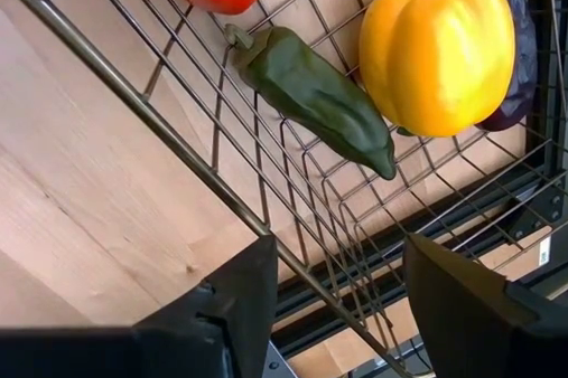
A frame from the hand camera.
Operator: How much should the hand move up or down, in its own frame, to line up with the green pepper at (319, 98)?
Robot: Up by 34 mm
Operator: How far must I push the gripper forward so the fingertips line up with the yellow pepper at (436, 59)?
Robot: 92 mm
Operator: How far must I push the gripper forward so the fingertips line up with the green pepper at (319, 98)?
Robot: 111 mm
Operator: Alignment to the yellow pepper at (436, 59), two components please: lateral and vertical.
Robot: Right by 56 mm, up by 55 mm
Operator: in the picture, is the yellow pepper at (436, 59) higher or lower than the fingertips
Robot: Higher
